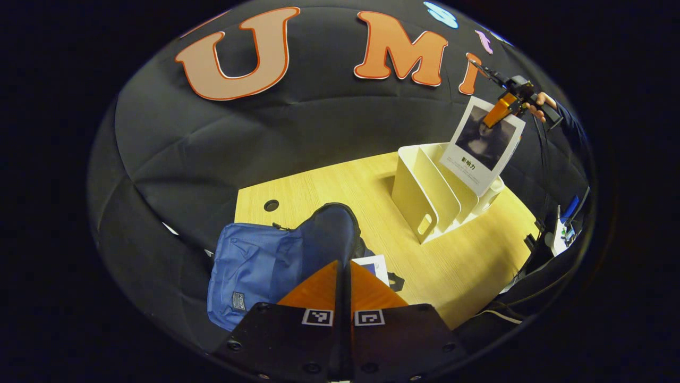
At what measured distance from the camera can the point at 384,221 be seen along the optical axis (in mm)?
498

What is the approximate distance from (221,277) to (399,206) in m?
0.536

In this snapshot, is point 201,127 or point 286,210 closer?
point 201,127

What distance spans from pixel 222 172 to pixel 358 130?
20.53 inches

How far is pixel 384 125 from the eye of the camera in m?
0.574

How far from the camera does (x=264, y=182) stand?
2.097 feet

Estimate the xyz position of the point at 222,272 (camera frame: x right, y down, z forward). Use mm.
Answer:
(-252, 189, 271)

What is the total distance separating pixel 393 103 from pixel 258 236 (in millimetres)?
617

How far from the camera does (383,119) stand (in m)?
0.549

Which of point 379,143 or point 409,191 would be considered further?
point 379,143

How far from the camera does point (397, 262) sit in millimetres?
395

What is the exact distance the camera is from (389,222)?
492 mm

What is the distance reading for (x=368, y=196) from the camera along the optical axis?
57.3cm

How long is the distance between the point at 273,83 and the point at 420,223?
0.569 meters

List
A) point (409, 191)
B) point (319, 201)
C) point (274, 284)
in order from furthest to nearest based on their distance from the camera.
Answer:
point (319, 201)
point (409, 191)
point (274, 284)

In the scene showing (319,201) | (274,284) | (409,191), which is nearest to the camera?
(274,284)

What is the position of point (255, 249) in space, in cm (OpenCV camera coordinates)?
(-17.7, 13.2, 32.1)

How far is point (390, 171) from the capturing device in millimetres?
658

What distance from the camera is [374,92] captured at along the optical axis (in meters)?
0.436

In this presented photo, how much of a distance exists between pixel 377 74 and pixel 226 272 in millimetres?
694

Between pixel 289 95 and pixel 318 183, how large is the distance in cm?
36.7

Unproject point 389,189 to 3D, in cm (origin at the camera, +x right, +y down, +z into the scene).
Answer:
(18.4, -2.8, 59.2)
